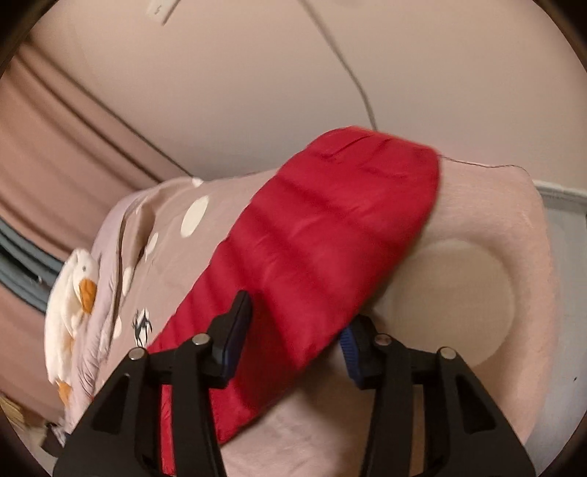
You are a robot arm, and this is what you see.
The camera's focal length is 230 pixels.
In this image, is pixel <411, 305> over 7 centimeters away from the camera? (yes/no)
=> Yes.
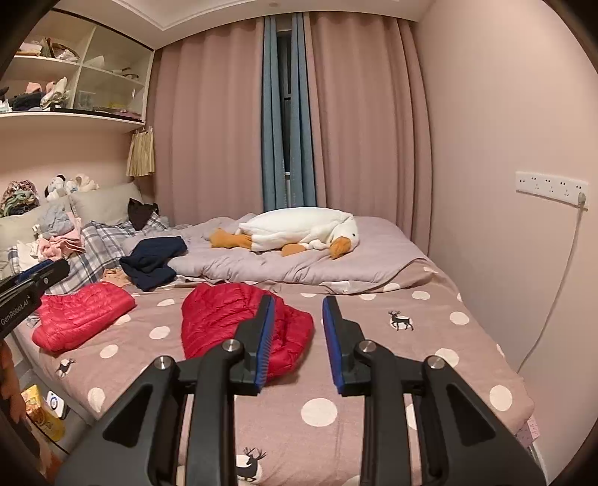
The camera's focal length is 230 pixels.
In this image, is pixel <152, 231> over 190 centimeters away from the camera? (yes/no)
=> No.
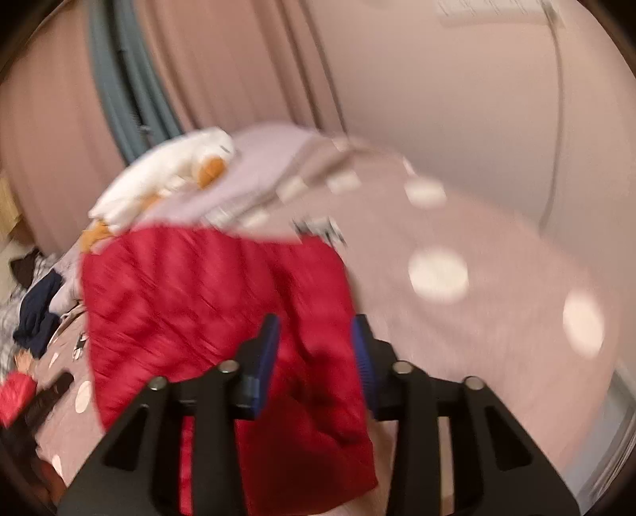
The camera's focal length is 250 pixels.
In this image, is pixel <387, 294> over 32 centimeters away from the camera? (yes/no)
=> No.
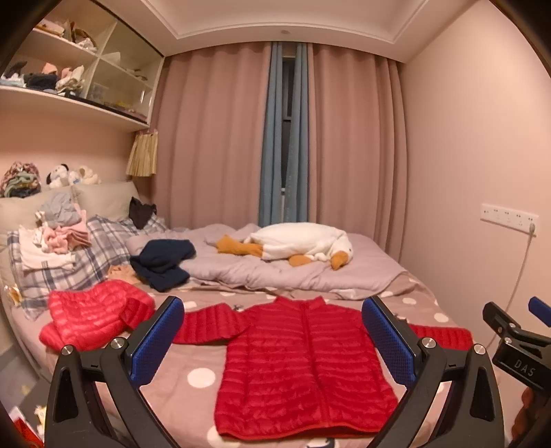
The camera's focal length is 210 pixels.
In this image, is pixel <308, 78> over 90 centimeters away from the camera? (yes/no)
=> Yes.
